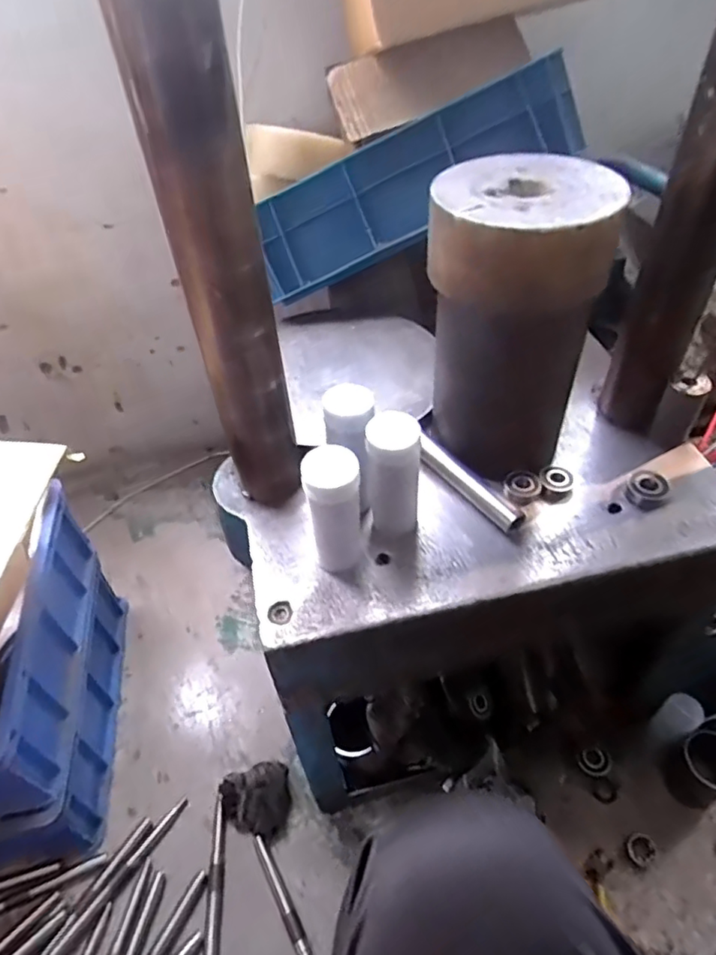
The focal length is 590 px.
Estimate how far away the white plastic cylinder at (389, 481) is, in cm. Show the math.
Opposite edges: (392, 410), (392, 537)
Actual size ≈ 11.1 cm
Apparent size = 537 - 410 = 127 px
Distance from the camera = focal length * actual size / apparent size = 590 * 11.1 / 127 = 51.6 cm
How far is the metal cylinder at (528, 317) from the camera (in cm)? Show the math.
Opposite edges: (557, 155), (480, 476)
Actual size ≈ 30.3 cm
Apparent size = sqrt((557 - 480)^2 + (476 - 155)^2) = 330 px
Distance from the camera = focal length * actual size / apparent size = 590 * 30.3 / 330 = 54.2 cm
